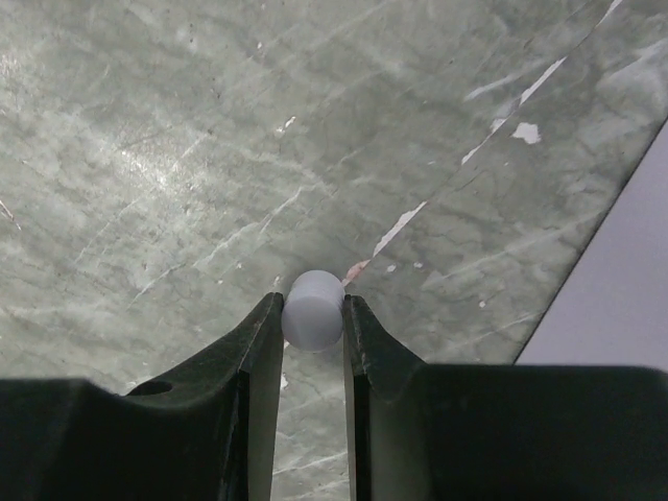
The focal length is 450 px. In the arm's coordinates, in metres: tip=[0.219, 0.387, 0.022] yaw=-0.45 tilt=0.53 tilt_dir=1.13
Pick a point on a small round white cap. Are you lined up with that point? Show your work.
Small round white cap: pixel (311, 314)
Spot straight below the gripper: (316, 305)
Gap right in the image ≈ -0.001 m
Gap up in the image ≈ 0.003 m
Image right, in the arm's axes = (cos(yaw), sin(yaw)) = (cos(-0.45), sin(-0.45)) = (0.900, -0.435)
Image up, in the arm's axes = (-sin(yaw), cos(yaw)) = (0.435, 0.900)
Move = gap right · image right + gap up · image up = -0.001 · (0.900, -0.435) + 0.003 · (0.435, 0.900) = (0.000, 0.003) m
New position = tip + move = (0.219, 0.387) + (0.000, 0.003) = (0.219, 0.390) m
Length of the move = √(0.000² + 0.003²) = 0.003 m
Lined up (within 0.02 m)? 0.003 < 0.02, so yes
